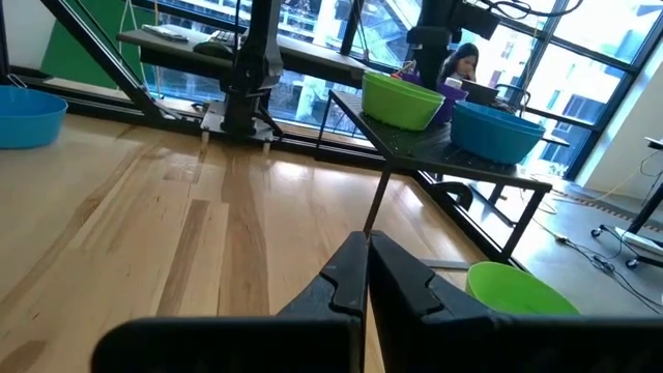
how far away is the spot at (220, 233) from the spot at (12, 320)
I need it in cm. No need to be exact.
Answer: 18 cm.
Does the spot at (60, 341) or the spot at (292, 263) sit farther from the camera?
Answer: The spot at (292, 263).
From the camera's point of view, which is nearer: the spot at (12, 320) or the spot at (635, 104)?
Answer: The spot at (12, 320).
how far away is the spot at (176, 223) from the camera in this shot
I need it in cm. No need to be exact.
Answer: 37 cm.
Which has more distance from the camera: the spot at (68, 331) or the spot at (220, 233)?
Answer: The spot at (220, 233).
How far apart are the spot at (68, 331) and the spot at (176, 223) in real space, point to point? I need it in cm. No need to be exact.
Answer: 15 cm.
